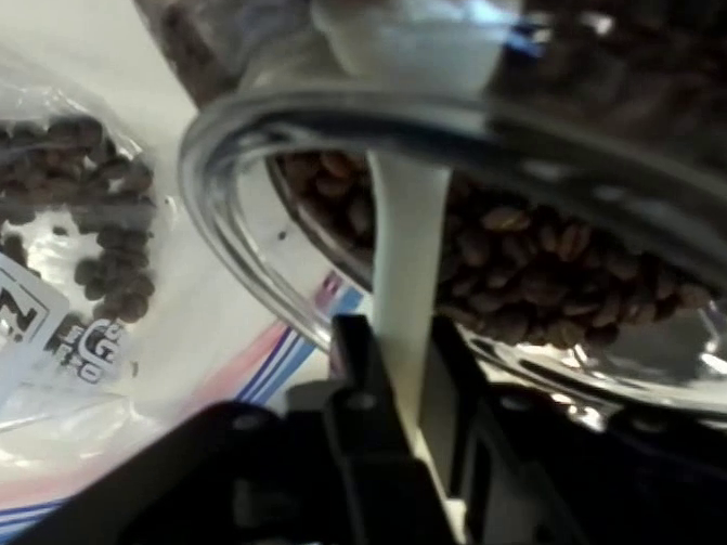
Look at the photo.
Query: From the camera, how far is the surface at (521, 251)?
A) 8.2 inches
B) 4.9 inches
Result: A)
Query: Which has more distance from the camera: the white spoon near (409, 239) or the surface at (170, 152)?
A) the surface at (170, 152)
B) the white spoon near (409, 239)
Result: A)
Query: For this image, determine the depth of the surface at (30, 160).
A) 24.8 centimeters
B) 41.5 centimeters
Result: A)
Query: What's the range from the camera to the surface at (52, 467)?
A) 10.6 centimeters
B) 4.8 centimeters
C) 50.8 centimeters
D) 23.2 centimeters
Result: D)
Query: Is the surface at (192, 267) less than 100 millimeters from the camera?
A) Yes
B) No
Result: B)
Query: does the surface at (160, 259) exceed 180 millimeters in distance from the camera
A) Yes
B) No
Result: A)
